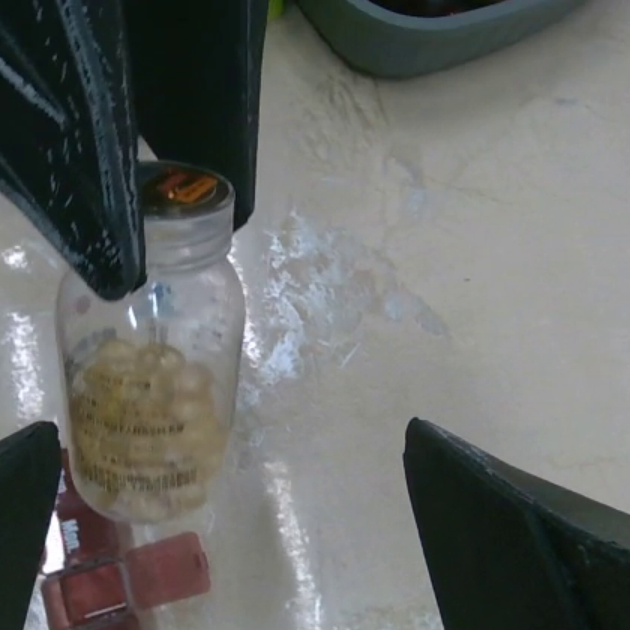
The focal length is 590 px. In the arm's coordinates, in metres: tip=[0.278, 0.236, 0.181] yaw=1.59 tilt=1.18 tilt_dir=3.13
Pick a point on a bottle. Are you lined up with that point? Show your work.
Bottle: at (150, 360)
Spot straight below the gripper: (228, 445)
Offset right in the picture ≈ -0.020 m
Offset up in the picture ≈ 0.015 m
Picture right, in the arm's axes = (cos(yaw), sin(yaw)) = (cos(1.59), sin(1.59)) = (-0.019, 1.000)
Picture up, in the arm's axes = (-sin(yaw), cos(yaw)) = (-1.000, -0.019)
Move = offset right * picture right + offset up * picture up = -0.020 * (-0.019, 1.000) + 0.015 * (-1.000, -0.019) = (-0.015, -0.020) m
Goal = tip + move = (0.278, 0.236) + (-0.015, -0.020) = (0.263, 0.216) m
Length of the move = sqrt((-0.015)^2 + (-0.020)^2) = 0.025 m
Lined up (within 0.02 m)? 0.025 >= 0.02, so no
